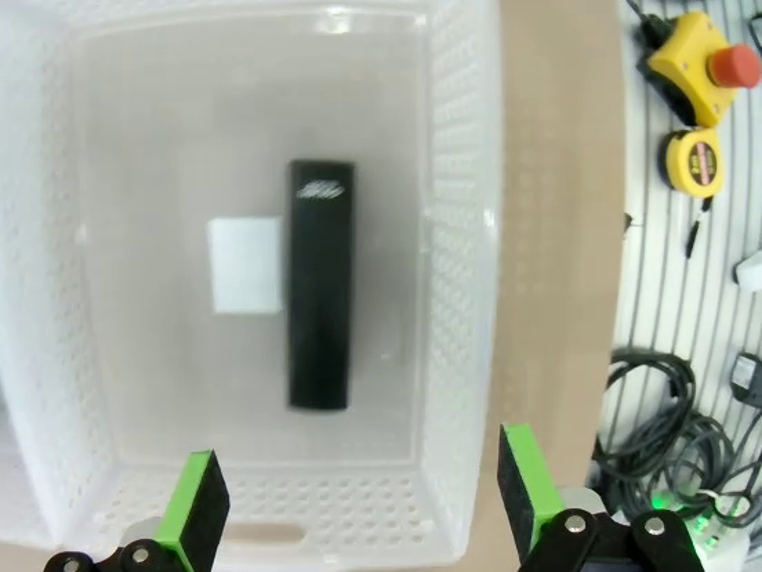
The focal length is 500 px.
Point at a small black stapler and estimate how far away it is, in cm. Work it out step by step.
Location: (320, 285)
Edge pixels: (315, 411), (322, 161)
Size in pixels = √((322 − 315)² + (411 − 161)²) = 250 px
Actual size ≈ 10.9 cm
Depth = focal length × actual size / size in pixels = 500 × 10.9 / 250 = 21.8 cm
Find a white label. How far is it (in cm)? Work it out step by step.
Location: (245, 265)
Edge pixels: (245, 217), (245, 314)
Size in pixels = 314 − 217 = 97 px
Actual size ≈ 5.1 cm
Depth = focal length × actual size / size in pixels = 500 × 5.1 / 97 = 26.3 cm
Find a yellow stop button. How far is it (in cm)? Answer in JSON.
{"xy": [696, 55], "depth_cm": 29.3}
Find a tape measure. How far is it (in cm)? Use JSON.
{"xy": [693, 156], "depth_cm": 33.0}
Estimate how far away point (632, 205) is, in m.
0.380
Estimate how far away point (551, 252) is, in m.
0.260
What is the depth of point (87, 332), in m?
0.260
